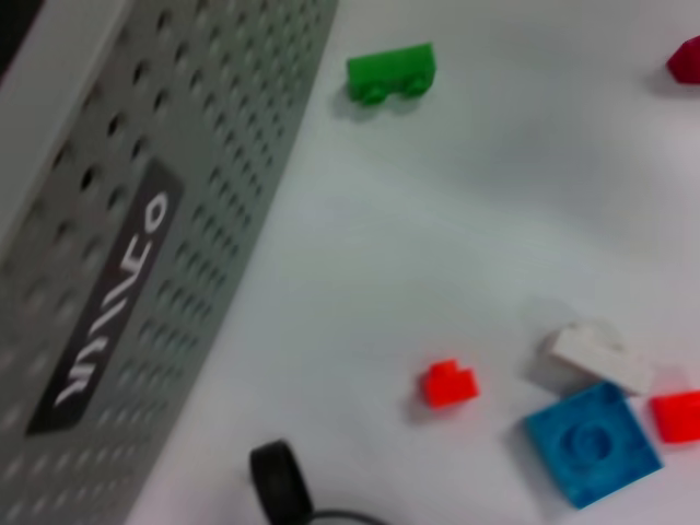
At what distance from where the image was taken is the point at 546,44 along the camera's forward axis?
256mm

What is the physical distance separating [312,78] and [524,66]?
3.23 inches

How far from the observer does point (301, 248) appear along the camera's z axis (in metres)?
0.24

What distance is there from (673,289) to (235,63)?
17.0 centimetres

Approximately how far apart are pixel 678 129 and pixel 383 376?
5.56 inches

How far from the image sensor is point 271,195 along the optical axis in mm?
227

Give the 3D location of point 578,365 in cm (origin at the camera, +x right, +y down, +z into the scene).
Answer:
(7.6, 3.2, 21.8)

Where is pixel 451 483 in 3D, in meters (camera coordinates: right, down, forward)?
(0.036, 0.072, 0.223)

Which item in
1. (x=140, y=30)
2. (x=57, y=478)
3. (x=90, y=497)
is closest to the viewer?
(x=140, y=30)

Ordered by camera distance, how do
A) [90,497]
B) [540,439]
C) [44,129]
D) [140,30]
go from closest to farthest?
[44,129] < [140,30] < [90,497] < [540,439]

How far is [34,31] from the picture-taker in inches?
3.38

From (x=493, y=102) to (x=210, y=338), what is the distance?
5.35 inches

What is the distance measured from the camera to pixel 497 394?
0.23 m

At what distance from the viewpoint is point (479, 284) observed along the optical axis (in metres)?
0.24

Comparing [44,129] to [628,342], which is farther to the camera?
[628,342]

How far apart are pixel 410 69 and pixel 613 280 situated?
0.10m

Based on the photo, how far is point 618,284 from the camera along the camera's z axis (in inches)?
9.27

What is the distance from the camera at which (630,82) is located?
25.1 centimetres

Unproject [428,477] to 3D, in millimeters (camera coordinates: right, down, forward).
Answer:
(28, 70, 224)

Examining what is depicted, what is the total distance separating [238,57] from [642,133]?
6.40 inches

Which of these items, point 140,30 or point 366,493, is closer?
point 140,30

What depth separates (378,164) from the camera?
0.25 meters

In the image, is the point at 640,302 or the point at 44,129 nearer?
the point at 44,129
